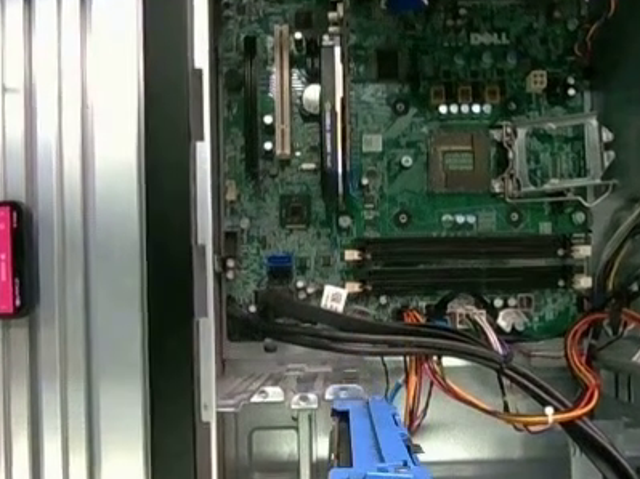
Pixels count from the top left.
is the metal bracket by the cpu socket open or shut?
open
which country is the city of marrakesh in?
marrakesh is in morocco.
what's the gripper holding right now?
nothing that i can see
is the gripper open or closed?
can't tell, its jaws aren't clearly in view
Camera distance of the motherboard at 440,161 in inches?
16.8 inches
